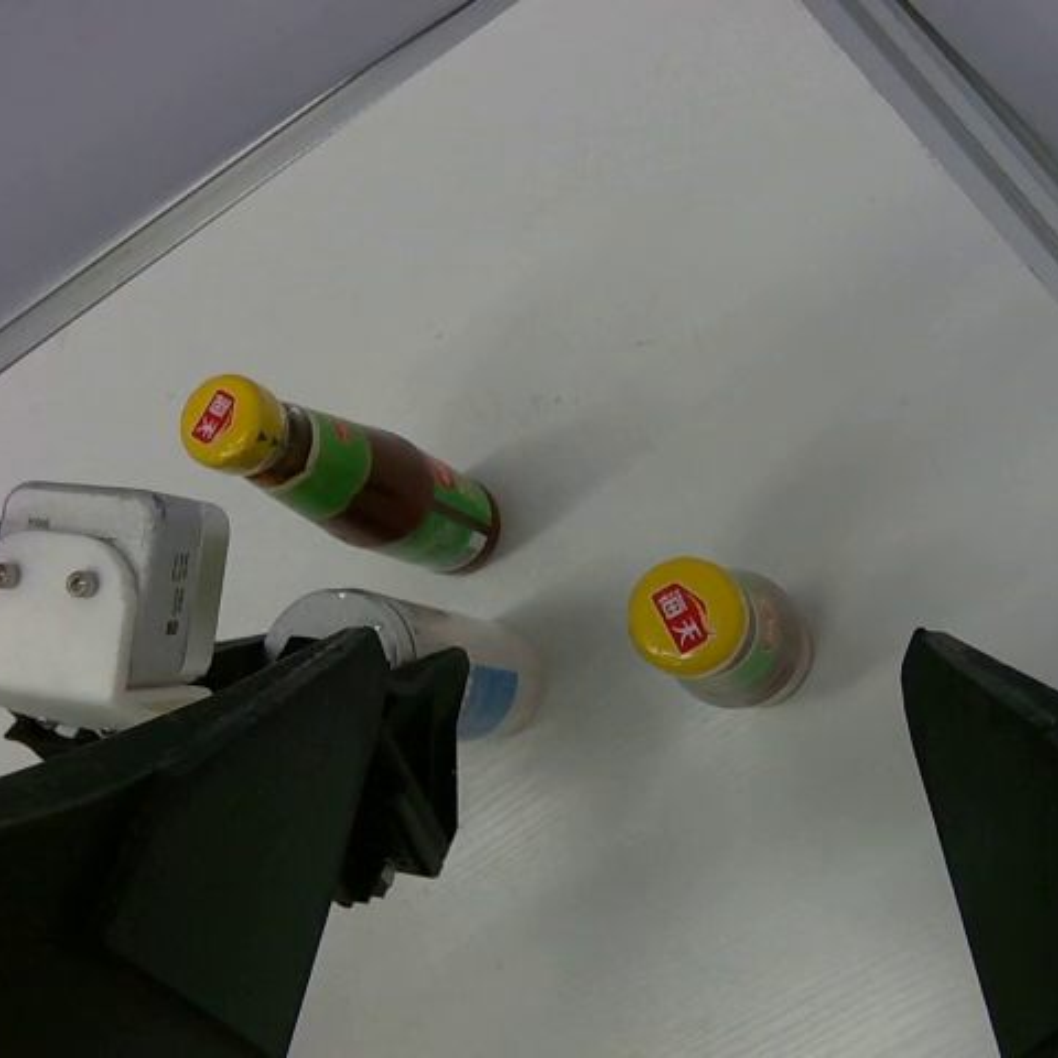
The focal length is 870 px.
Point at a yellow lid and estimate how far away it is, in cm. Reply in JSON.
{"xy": [686, 616], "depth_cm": 23.7}
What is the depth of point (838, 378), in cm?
43.3
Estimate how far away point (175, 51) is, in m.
0.488
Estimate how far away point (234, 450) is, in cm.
28.5
